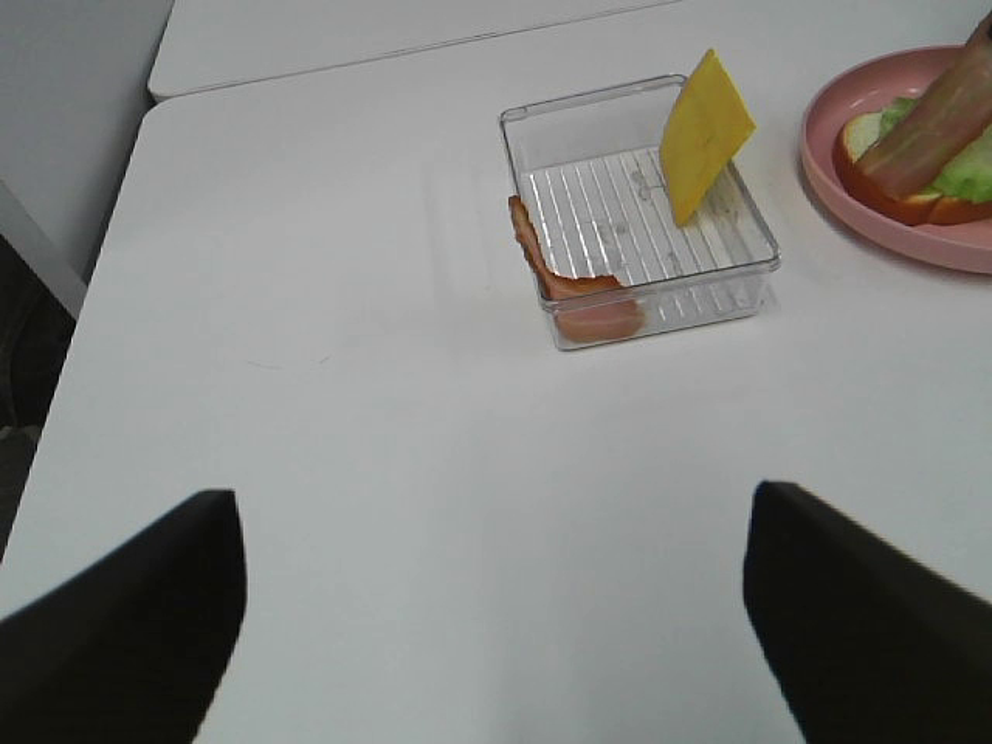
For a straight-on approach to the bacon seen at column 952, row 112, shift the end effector 11 inches right and 1 inch up.
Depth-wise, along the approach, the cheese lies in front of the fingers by 16 inches.
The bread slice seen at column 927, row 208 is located 17 inches from the end effector's fingertips.
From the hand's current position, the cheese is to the right.
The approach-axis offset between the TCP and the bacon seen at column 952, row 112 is 14 inches.
